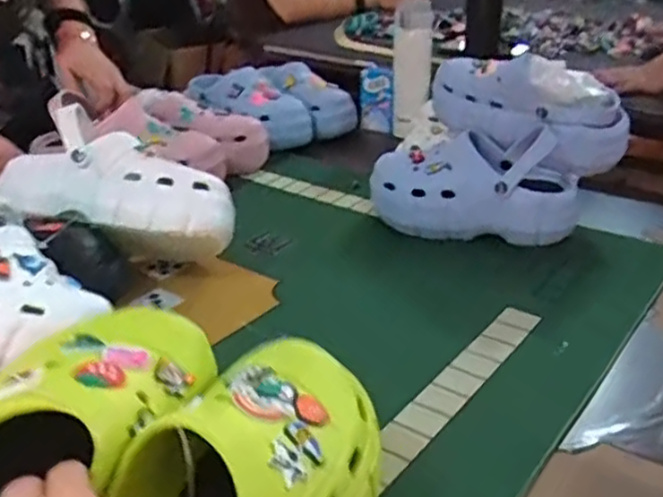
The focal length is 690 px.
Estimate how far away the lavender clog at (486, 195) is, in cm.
90.5
